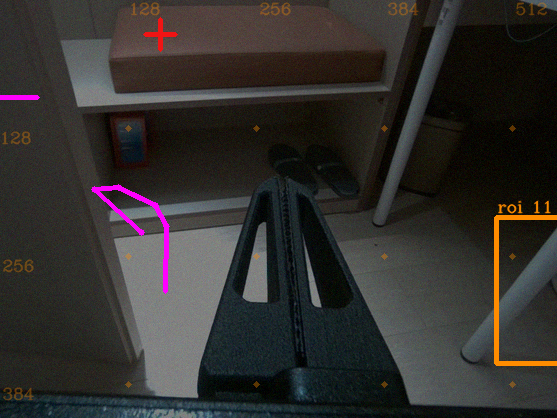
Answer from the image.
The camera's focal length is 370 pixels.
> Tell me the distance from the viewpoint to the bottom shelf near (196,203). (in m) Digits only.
1.17
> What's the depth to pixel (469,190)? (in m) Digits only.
1.45
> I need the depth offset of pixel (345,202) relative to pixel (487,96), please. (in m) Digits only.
-0.59
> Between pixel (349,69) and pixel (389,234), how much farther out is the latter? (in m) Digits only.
0.21
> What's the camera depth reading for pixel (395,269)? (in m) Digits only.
1.12
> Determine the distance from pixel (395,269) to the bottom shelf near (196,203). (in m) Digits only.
0.63
